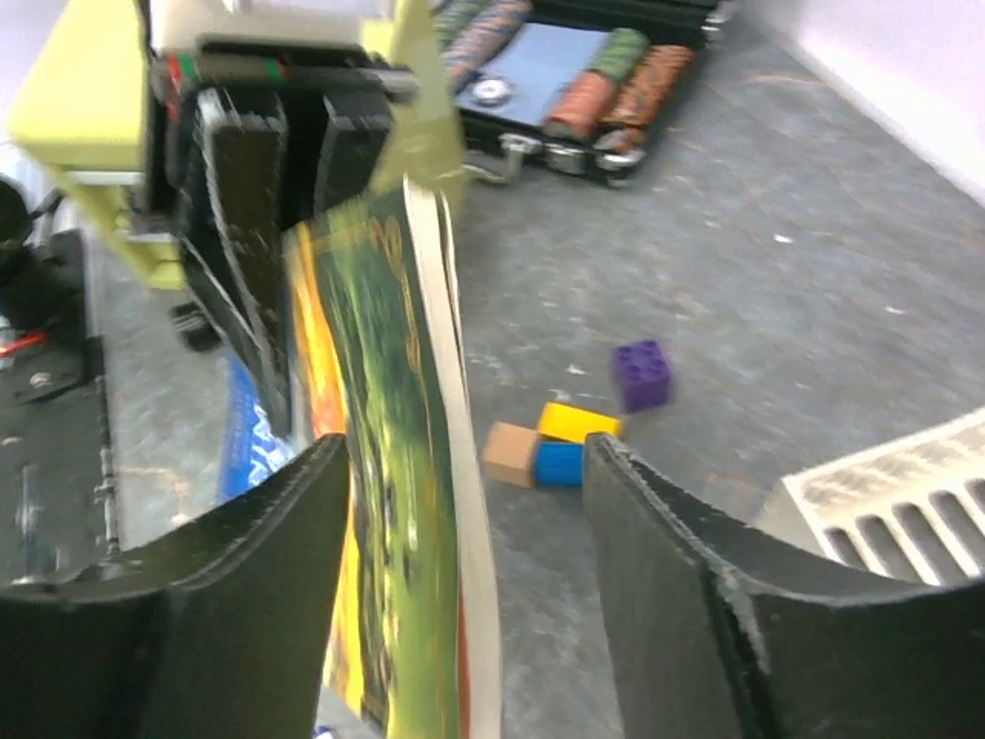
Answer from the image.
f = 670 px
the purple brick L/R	right
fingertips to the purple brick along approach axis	19.4 centimeters
